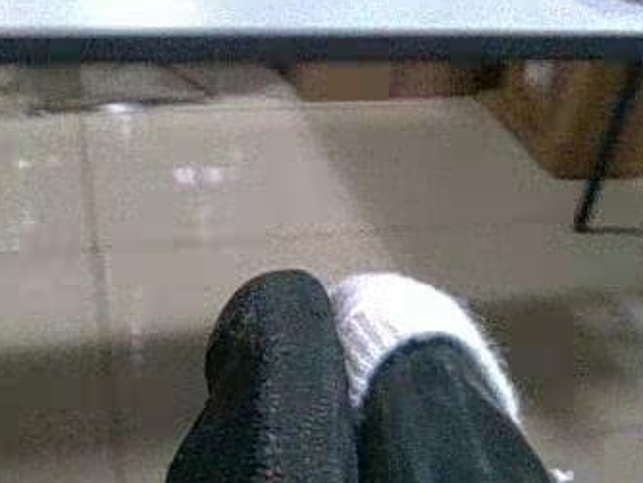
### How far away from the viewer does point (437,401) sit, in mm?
70 mm

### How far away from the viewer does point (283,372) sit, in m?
0.070 m

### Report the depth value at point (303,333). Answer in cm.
7.6 cm

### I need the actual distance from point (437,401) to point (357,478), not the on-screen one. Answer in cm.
1.1 cm

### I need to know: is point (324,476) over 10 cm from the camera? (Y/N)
N

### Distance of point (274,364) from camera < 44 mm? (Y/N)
N

